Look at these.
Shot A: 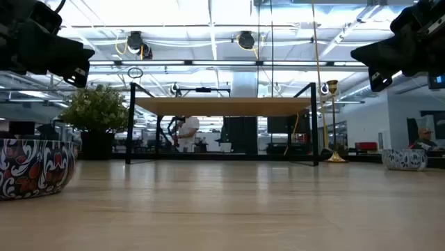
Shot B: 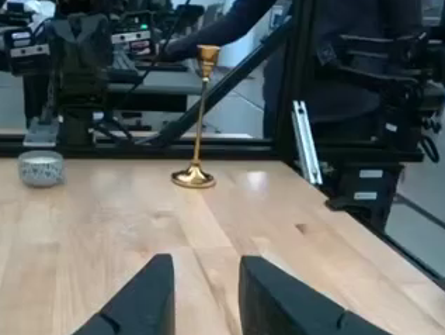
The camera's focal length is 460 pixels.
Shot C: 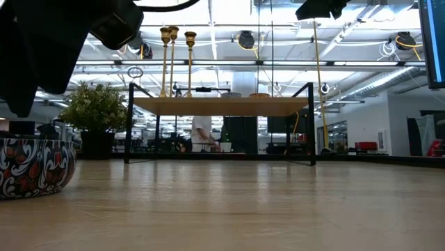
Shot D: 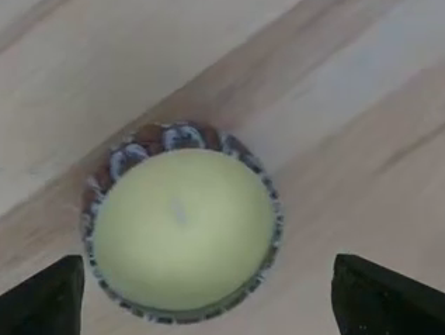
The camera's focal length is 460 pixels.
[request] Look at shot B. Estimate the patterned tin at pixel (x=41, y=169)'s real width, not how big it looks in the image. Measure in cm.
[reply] 6.0 cm
